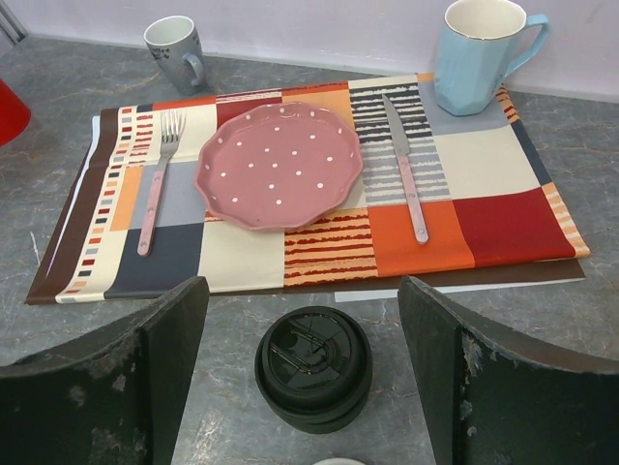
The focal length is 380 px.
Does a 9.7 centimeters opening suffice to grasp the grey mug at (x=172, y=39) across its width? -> yes
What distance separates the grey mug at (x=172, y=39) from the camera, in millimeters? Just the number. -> 521
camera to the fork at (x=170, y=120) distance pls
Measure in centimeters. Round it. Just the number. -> 52
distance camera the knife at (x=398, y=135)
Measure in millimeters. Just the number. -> 464
